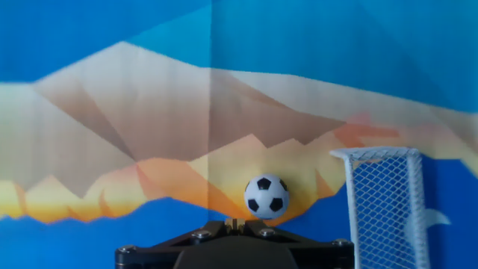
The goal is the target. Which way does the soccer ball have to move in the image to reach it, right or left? right
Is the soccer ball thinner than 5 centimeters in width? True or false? true
